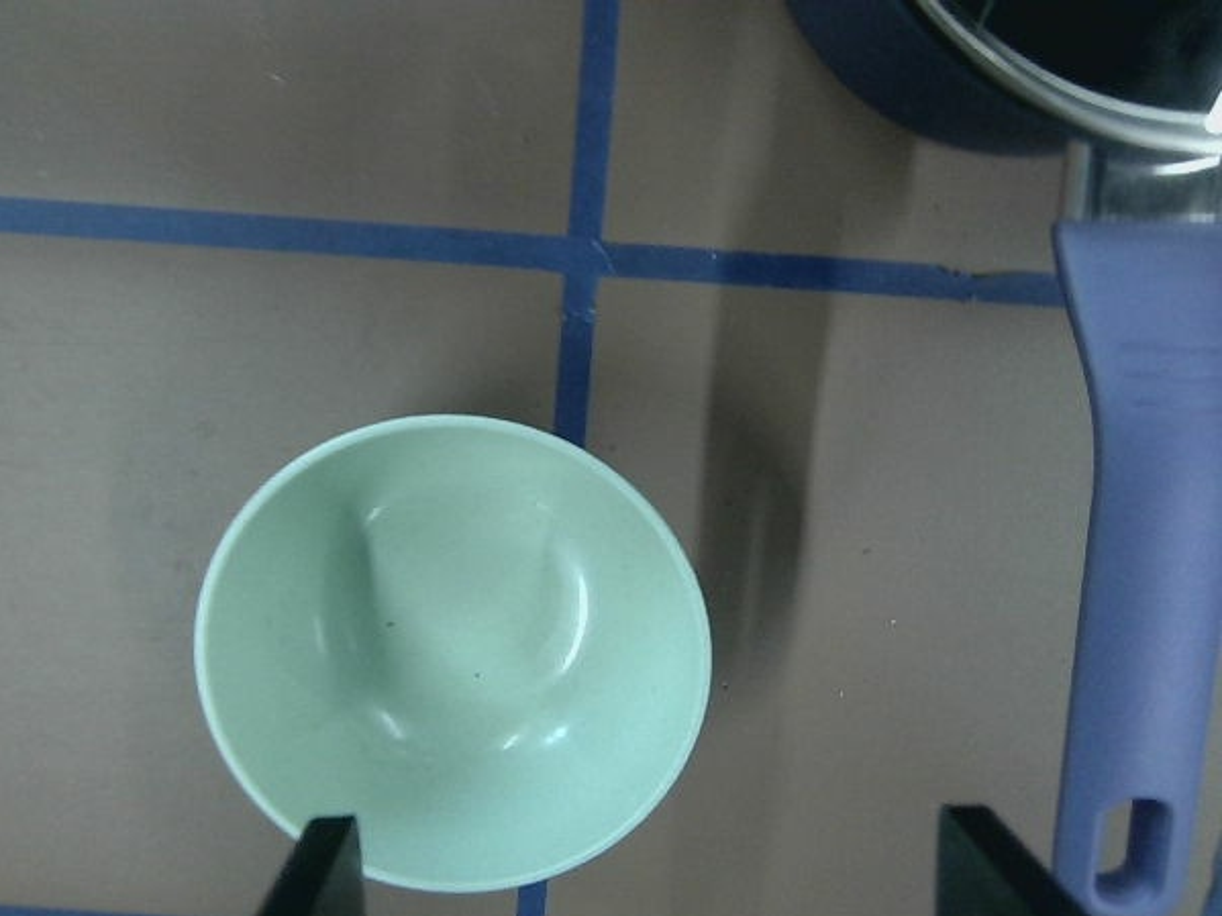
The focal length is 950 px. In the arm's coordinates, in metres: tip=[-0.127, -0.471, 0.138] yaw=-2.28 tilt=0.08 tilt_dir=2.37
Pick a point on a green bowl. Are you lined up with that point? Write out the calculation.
Green bowl: at (453, 631)
Going straight down, the gripper lands at: (615, 608)
Error right in the image ≈ -0.051 m
Error up in the image ≈ -0.012 m
Image right, in the arm's axes = (cos(yaw), sin(yaw)) = (cos(-2.28), sin(-2.28)) = (-0.651, -0.759)
Image up, in the arm's axes = (-sin(yaw), cos(yaw)) = (0.759, -0.651)
Move = error right × image right + error up × image up = -0.051 × (-0.651, -0.759) + (-0.012) × (0.759, -0.651) = (0.024, 0.047) m
Target = tip + move = (-0.127, -0.471) + (0.024, 0.047) = (-0.103, -0.424) m
Length of the move = √(0.024² + 0.047²) = 0.053 m
Lined up (within 0.02 m)? 0.053 ≥ 0.02, so no
